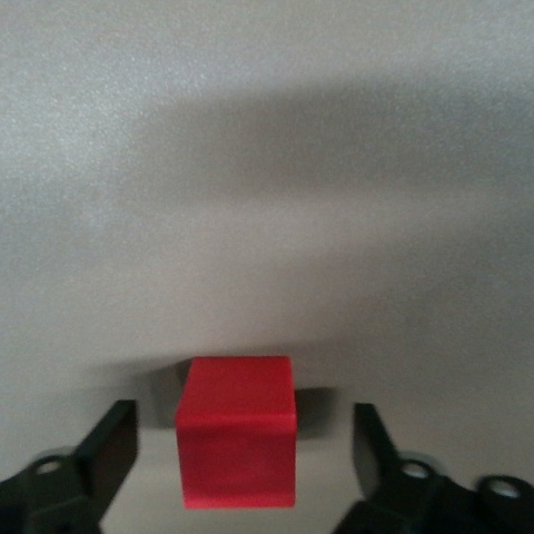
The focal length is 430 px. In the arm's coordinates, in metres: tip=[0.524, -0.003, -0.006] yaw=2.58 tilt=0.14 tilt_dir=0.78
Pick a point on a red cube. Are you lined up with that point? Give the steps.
Red cube: at (238, 446)
Going straight down, the gripper lands at: (245, 434)
Gap right in the picture: about 0.002 m
Gap up in the picture: about 0.016 m, ignoring height (the point only appears below the landing spot because of the viewpoint)
Picture right, in the arm's axes = (cos(yaw), sin(yaw)) = (cos(2.58), sin(2.58)) = (-0.846, 0.533)
Picture up, in the arm's axes = (-sin(yaw), cos(yaw)) = (-0.533, -0.846)
Move = gap right * picture right + gap up * picture up = 0.002 * (-0.846, 0.533) + 0.016 * (-0.533, -0.846) = (-0.010, -0.012) m
Goal = tip + move = (0.524, -0.003) + (-0.010, -0.012) = (0.514, -0.015) m
Distance to move = sqrt((-0.010)^2 + (-0.012)^2) = 0.016 m
Lined up (within 0.02 m)? 0.016 < 0.02, so yes
